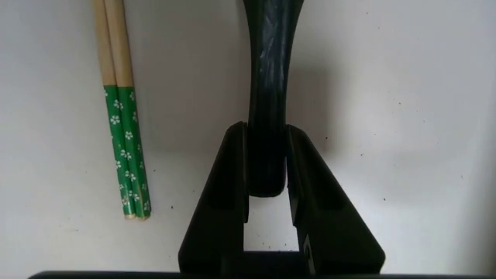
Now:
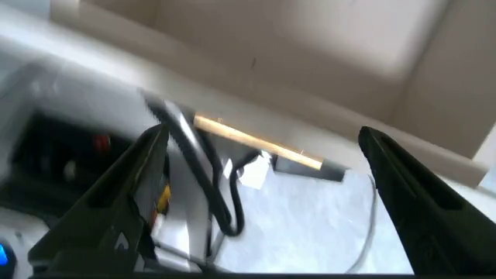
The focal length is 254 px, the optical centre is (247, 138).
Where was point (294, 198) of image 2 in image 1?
out of view
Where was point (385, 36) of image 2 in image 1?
[414, 247]
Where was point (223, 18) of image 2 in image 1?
out of view
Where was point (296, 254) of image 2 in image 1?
out of view
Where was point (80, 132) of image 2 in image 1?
out of view
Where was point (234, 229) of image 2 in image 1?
out of view
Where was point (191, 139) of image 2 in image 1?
out of view
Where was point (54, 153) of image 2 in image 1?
out of view
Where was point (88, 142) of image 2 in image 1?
out of view
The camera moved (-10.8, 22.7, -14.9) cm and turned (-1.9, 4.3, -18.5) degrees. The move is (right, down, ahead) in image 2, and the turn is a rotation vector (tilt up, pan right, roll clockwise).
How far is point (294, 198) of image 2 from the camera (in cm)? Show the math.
Same point in image 1: out of view, so can't triangulate
Depth by eye ~ 82.0 cm
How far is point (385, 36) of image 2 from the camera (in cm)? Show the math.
Same point in image 1: (414, 247)
Lens distortion: small
With the camera's turn undone = (414, 247) rotated by (1.9, -4.3, 18.5) degrees = (347, 275)
Disparity in y = 275 - 36 = 239 px
Pixels from centre = 275 - 138 = 137 px
Depth = (focal length * move down - pixels from centre * move ahead) / disparity = (254 * 22.7 - 137 * (-14.9)) / 239 = (5765.8 - (-2041.3)) / 239 = 7807.1 / 239 = 32.7 cm
